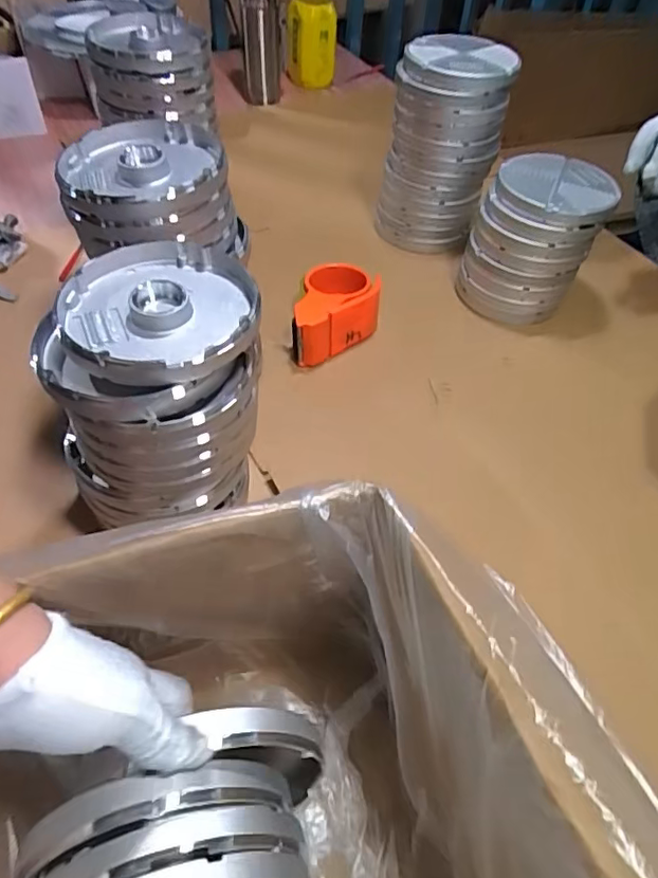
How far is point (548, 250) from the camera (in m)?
0.66
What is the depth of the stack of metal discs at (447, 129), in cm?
78.7
